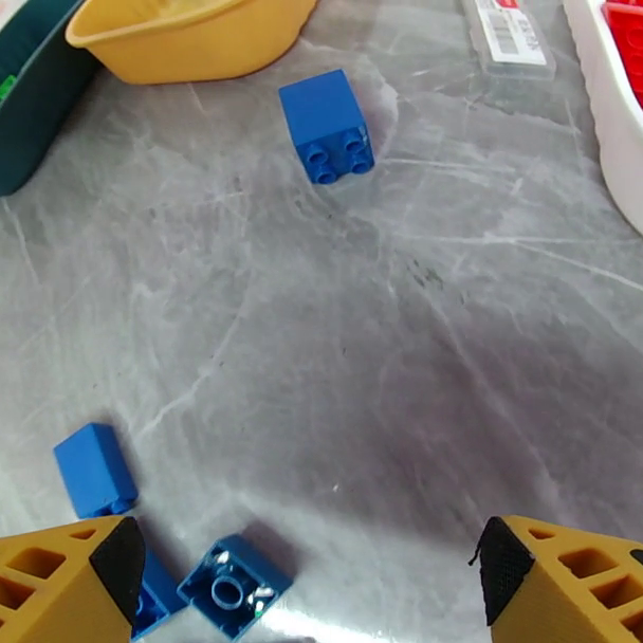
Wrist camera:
Pulling the small blue brick at (94, 472) toward the side edge of the photo it's farthest from: left or right?
A: left
B: right

B: right

Which side of the square blue plastic brick at (327, 124), right or left, should a spoon go if it must sit between the square blue plastic brick at (327, 124) and the small blue brick at (94, 472) in the picture?
A: right
B: left

B: left

